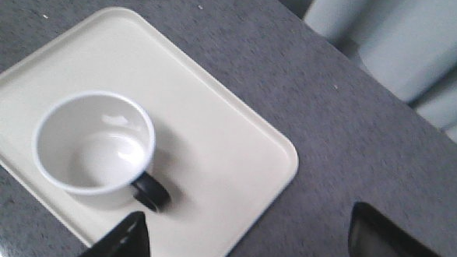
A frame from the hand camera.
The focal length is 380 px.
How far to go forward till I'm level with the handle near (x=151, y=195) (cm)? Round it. 19 cm
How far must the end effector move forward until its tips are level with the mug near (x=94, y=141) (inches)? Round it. 11 in
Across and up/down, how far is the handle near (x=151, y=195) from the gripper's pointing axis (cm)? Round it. 9 cm left and 9 cm down
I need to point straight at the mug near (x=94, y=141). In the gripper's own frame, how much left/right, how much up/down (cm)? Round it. 16 cm left and 8 cm down
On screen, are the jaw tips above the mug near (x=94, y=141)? no
